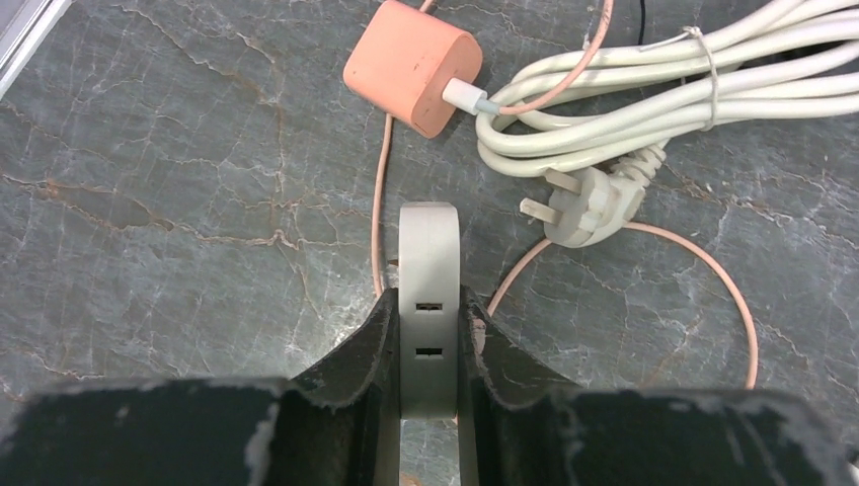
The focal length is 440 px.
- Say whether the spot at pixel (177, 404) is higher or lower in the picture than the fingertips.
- lower
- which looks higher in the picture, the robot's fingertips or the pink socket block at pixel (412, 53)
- the pink socket block at pixel (412, 53)
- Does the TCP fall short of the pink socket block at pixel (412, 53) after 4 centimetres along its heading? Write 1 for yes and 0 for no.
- 1
